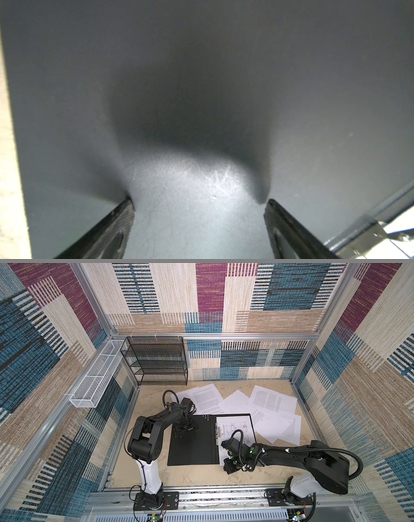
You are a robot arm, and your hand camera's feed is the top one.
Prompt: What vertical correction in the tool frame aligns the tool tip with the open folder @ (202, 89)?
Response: Shift 2.9 in up to line up.

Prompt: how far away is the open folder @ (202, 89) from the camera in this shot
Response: 2.3 in, roughly.

